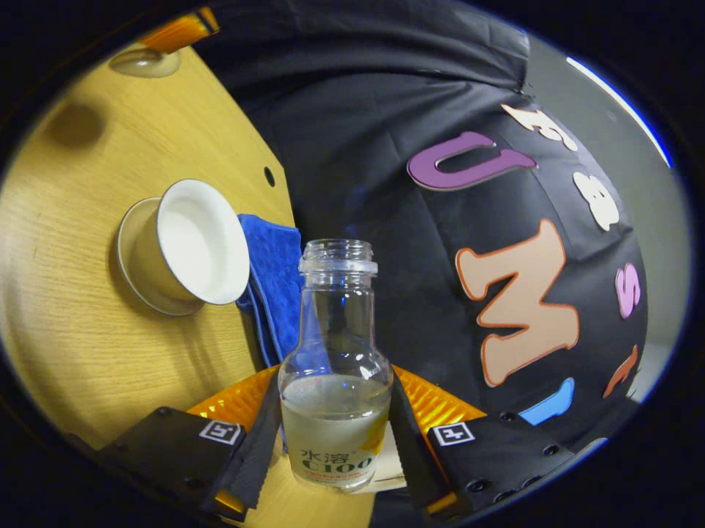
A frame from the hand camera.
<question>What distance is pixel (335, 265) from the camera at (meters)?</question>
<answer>I'd say 0.101 m.</answer>
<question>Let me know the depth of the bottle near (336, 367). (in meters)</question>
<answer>0.095 m.</answer>
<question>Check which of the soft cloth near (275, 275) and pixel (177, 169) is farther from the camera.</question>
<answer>Probably the soft cloth near (275, 275).</answer>
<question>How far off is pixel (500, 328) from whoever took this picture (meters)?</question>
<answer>Close to 0.417 m.</answer>
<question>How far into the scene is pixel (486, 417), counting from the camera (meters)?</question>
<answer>That's 0.060 m.</answer>
